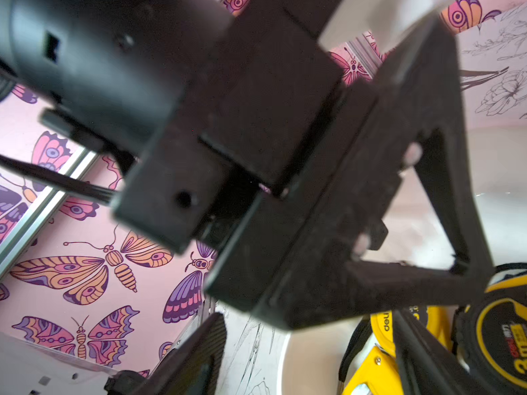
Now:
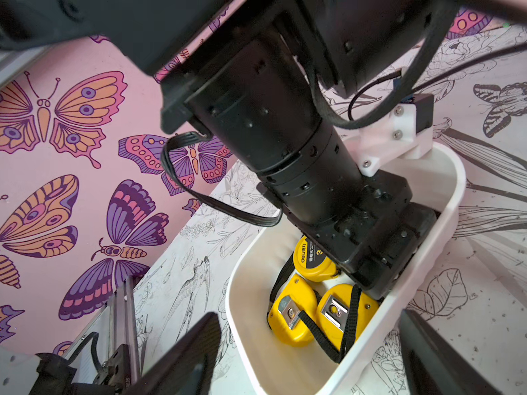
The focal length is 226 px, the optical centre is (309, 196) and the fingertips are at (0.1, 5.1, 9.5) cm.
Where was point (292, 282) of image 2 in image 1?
[371, 360]
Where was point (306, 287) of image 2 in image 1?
[391, 371]
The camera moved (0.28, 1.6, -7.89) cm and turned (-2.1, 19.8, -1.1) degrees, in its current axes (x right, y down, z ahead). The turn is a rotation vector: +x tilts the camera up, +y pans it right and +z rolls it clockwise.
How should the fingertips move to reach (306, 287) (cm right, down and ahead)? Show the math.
Match in image 1: (391, 371)
Lens distortion: small
With the camera's turn undone = (391, 371) rotated by (2.1, -19.8, 1.1) degrees = (306, 349)
Parallax in y = 349 − 287 = 62 px
Pixels from centre = 349 − 196 = 153 px
Depth = (focal length × move down − pixels from centre × move ahead) ÷ parallax = (226 × 1.6 − 153 × (-7.89)) ÷ 62 = (361.6 − (-1207.17)) ÷ 62 = 1568.77 ÷ 62 = 25.3 cm
Right of the camera ≈ -0.3 cm
Down from the camera ≈ 9.5 cm
Offset = (right, down, depth) − fingertips = (-0.3, 9.5, 25.3) − (0.1, 5.1, 9.5) = (-0.4, 4.4, 15.8) cm
Between the fingers? no
